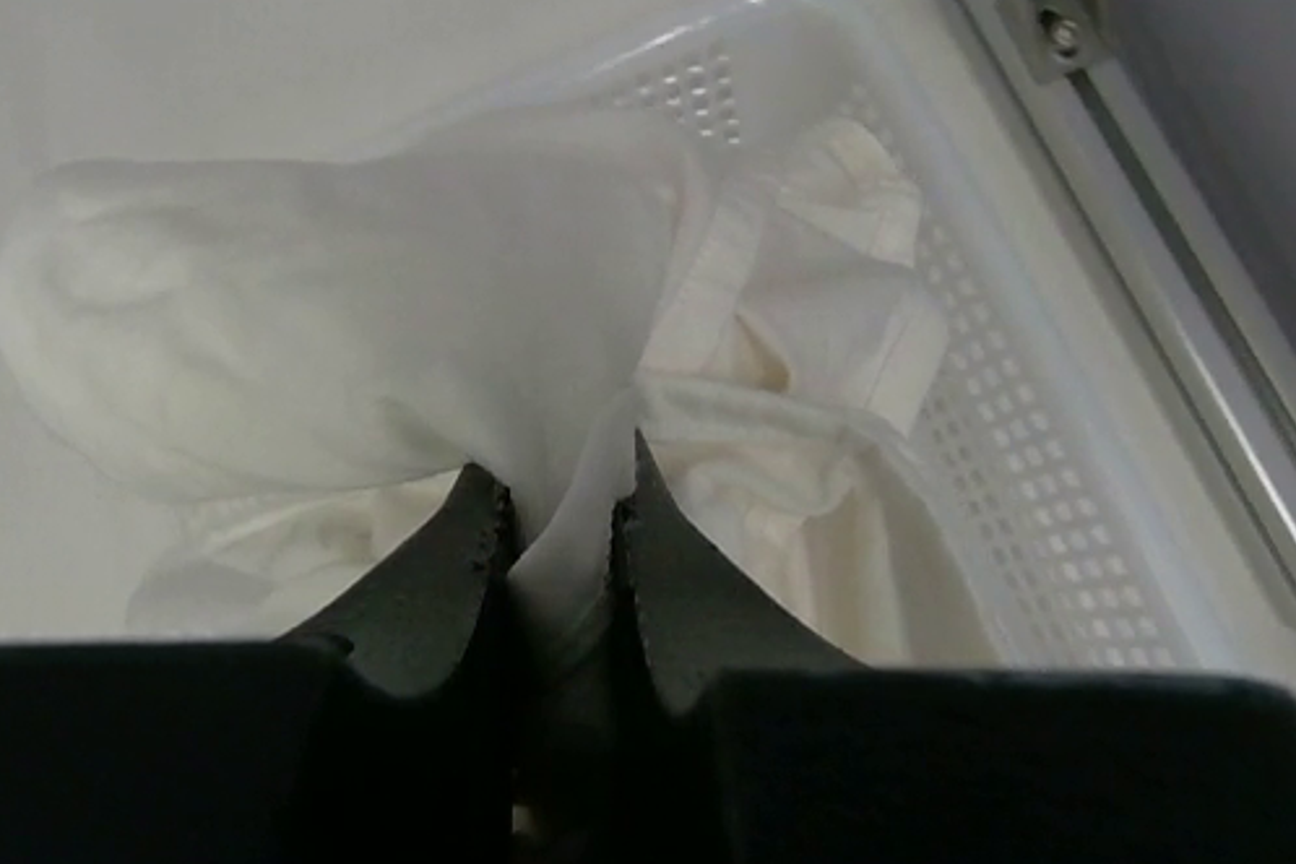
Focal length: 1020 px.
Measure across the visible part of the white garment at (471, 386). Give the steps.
Physical size: about 15.3 cm
Opposite edges: (25, 389), (928, 384)
Apparent size = sqrt((928 - 25)^2 + (389 - 384)^2) = 903 px
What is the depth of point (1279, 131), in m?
0.384
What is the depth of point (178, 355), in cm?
15.2
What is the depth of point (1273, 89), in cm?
37.8
